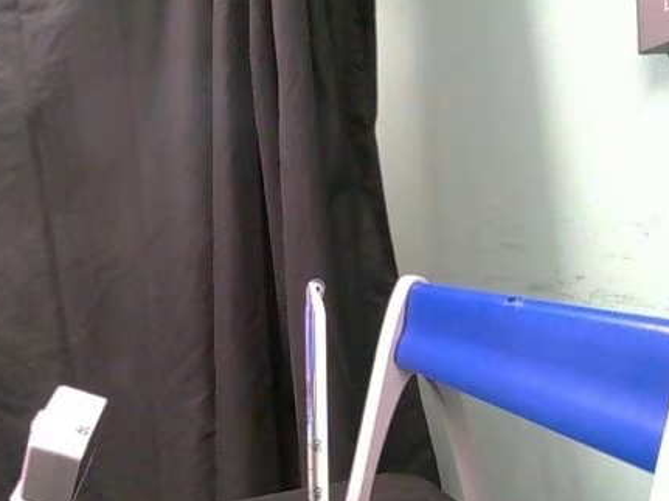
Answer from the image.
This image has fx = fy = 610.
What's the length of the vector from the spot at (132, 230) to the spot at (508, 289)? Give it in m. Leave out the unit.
0.689

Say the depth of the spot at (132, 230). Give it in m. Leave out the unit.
1.151

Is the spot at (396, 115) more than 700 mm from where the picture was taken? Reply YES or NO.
YES

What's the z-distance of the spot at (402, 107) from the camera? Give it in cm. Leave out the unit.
132.0

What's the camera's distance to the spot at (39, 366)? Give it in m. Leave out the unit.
1.156

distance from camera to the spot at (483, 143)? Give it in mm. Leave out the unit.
1068

